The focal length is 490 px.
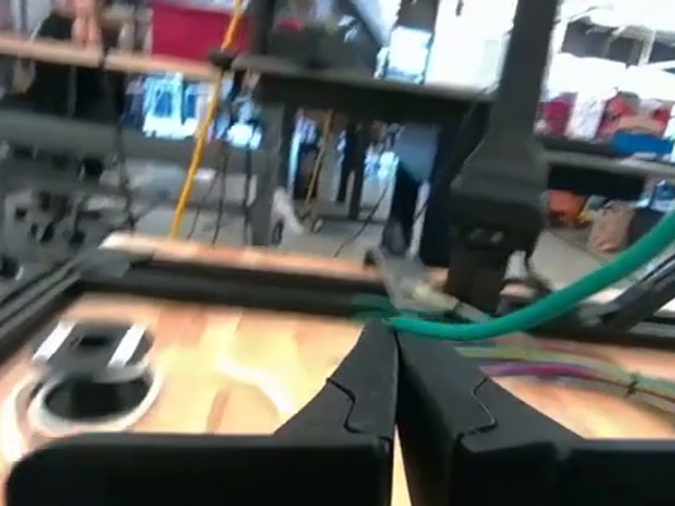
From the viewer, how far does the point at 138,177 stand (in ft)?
7.519

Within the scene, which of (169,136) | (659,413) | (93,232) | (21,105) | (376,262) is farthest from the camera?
(93,232)

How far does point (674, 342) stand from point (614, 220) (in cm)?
395.6

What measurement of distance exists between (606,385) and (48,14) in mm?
2397

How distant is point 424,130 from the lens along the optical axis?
94.9cm

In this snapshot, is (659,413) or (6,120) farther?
(6,120)

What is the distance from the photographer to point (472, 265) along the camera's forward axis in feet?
1.490

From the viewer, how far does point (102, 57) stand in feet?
5.875

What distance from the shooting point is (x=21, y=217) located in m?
2.805

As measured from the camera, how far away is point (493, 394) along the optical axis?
0.068 metres

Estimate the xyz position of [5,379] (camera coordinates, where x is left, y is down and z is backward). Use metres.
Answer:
(0.205, 0.078, -0.301)

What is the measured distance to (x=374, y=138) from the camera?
358.5cm

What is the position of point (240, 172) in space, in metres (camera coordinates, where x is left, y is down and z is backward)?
(0.392, -0.323, -1.973)

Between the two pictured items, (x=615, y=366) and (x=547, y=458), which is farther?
(x=615, y=366)

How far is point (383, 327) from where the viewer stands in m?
0.099

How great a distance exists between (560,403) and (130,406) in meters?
0.297

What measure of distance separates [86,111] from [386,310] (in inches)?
95.59

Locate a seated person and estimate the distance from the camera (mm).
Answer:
[53, 81], 2315 mm
